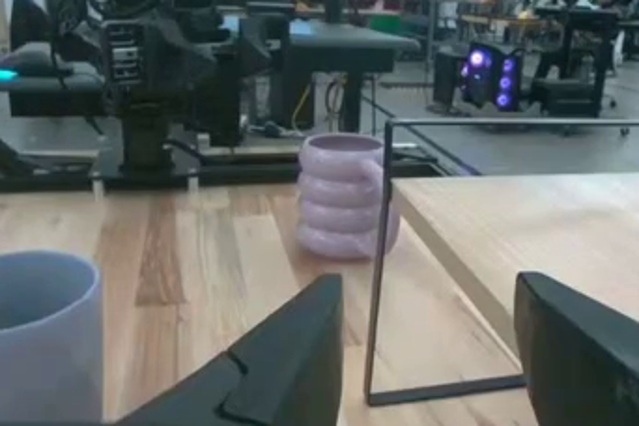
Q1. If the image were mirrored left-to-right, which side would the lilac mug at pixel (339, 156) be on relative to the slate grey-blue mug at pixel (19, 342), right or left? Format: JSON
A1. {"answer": "left"}

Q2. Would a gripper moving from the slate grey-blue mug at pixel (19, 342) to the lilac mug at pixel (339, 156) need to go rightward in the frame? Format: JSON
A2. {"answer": "yes"}

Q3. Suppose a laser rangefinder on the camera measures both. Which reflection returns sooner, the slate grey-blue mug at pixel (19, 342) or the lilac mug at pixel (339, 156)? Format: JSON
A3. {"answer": "the slate grey-blue mug"}

